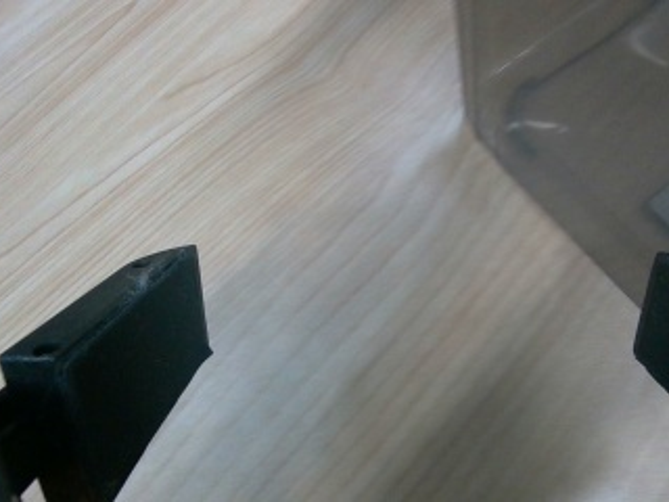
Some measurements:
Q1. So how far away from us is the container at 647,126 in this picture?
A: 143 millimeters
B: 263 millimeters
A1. A

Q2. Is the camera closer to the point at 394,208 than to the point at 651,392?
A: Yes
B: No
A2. B

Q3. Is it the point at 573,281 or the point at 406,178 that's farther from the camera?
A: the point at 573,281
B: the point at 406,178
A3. B

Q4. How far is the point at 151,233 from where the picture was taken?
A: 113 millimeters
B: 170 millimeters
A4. B

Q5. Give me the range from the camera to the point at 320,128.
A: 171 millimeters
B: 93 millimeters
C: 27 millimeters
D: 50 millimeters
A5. A

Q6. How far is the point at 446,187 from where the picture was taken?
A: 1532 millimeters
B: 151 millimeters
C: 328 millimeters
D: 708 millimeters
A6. B

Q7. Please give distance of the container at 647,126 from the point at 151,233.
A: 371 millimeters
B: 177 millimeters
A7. B

